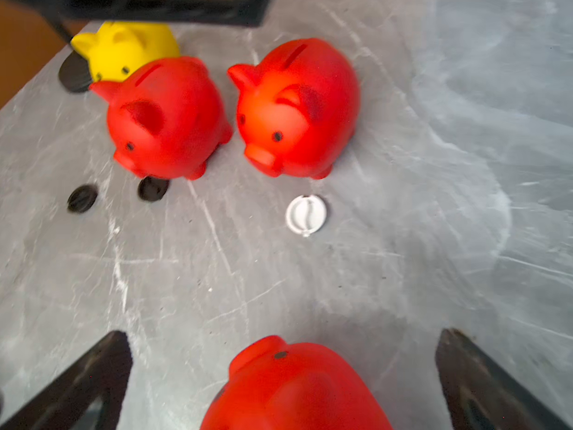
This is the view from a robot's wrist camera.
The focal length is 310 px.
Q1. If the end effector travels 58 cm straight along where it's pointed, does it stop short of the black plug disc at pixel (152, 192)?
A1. No

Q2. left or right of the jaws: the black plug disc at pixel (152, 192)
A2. Left, no doubt.

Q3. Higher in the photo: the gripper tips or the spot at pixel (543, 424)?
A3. The gripper tips are higher in the photo.

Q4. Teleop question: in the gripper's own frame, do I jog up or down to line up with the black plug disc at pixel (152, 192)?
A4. Move the gripper down.

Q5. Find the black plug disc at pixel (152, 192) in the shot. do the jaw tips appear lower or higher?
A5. The jaw tips are lower in the shot.

